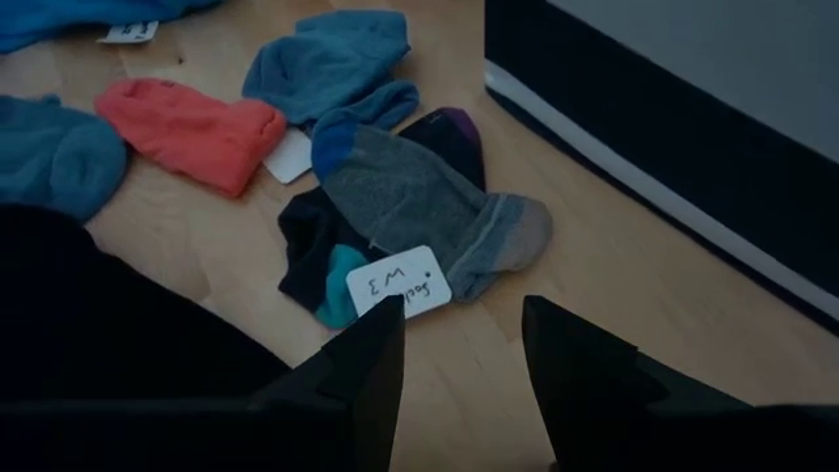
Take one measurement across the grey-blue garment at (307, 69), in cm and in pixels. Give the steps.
True span ≈ 10.1 cm
Edge pixels: (251, 69), (391, 69)
Span in pixels = 391 - 251 = 140 px
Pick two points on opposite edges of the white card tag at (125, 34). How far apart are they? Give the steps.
True span ≈ 4.4 cm
Edge pixels: (99, 38), (155, 30)
Span in pixels = √((155 - 99)² + (38 - 30)²) = 57 px
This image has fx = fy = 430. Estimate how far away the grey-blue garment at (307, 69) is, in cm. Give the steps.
Depth = focal length · true span / span in pixels = 430 · 10.1 / 140 = 31.0 cm
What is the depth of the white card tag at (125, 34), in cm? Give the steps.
Depth = focal length · true span / span in pixels = 430 · 4.4 / 57 = 33.2 cm
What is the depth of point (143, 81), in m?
0.300
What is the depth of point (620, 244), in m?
0.269
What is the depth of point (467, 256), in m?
0.239
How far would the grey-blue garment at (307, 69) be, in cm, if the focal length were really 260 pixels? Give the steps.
Depth = focal length · true span / span in pixels = 260 · 10.1 / 140 = 18.8 cm
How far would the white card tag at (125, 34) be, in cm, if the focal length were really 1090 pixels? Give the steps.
Depth = focal length · true span / span in pixels = 1090 · 4.4 / 57 = 84.1 cm
